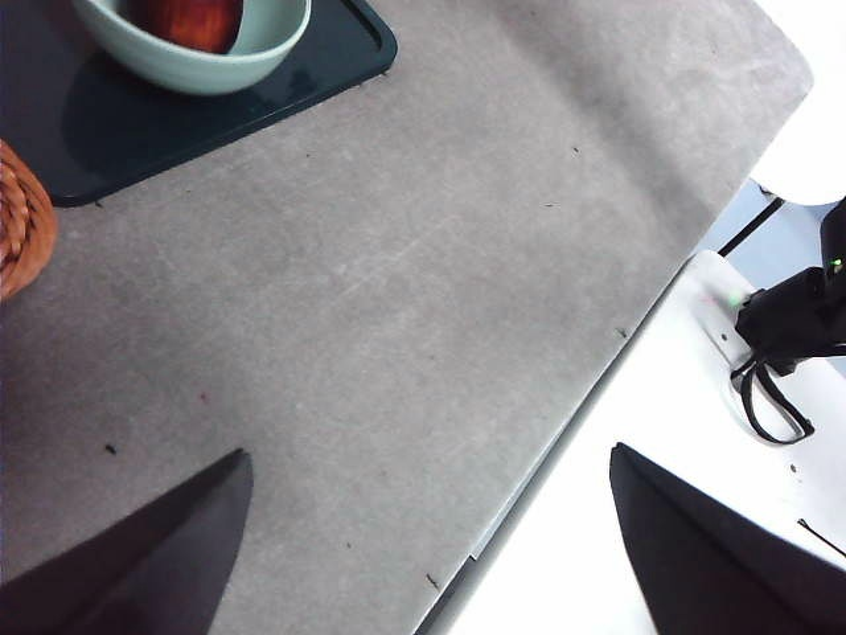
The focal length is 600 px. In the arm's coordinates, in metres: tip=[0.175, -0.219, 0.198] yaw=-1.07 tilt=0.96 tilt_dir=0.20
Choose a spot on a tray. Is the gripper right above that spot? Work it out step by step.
Tray: at (160, 126)
Spot straight below the gripper: (278, 580)
Offset right in the picture ≈ -0.094 m
Offset up in the picture ≈ 0.219 m
Picture right, in the arm's axes = (cos(yaw), sin(yaw)) = (cos(-1.07), sin(-1.07)) = (0.480, -0.877)
Picture up, in the arm's axes = (-sin(yaw), cos(yaw)) = (0.877, 0.480)
Move = offset right × picture right + offset up × picture up = -0.094 × (0.480, -0.877) + 0.219 × (0.877, 0.480) = (0.147, 0.188) m
Goal = tip + move = (0.175, -0.219) + (0.147, 0.188) = (0.322, -0.031) m
Length of the move = √(0.147² + 0.188²) = 0.239 m
Lined up (within 0.02 m)? 0.239 ≥ 0.02, so no
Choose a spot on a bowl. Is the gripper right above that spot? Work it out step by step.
Bowl: at (200, 60)
Spot straight below the gripper: (278, 580)
Offset right in the picture ≈ -0.078 m
Offset up in the picture ≈ 0.218 m
Picture right, in the arm's axes = (cos(yaw), sin(yaw)) = (cos(-1.07), sin(-1.07)) = (0.480, -0.877)
Picture up, in the arm's axes = (-sin(yaw), cos(yaw)) = (0.877, 0.480)
Move = offset right × picture right + offset up × picture up = -0.078 × (0.480, -0.877) + 0.218 × (0.877, 0.480) = (0.154, 0.173) m
Goal = tip + move = (0.175, -0.219) + (0.154, 0.173) = (0.329, -0.046) m
Length of the move = √(0.154² + 0.173²) = 0.232 m
Lined up (within 0.02 m)? 0.232 ≥ 0.02, so no
